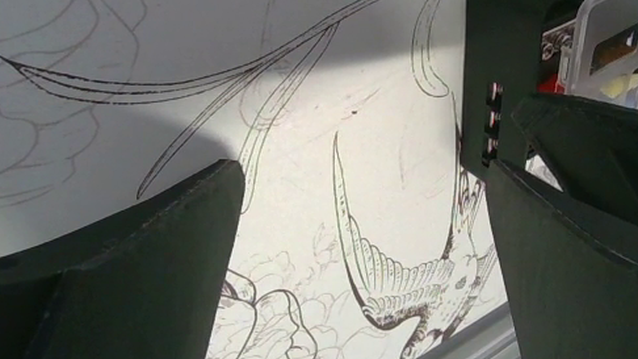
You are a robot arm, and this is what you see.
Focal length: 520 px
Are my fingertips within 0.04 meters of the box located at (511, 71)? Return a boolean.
false
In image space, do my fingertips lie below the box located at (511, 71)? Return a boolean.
true
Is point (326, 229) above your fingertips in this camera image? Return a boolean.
false
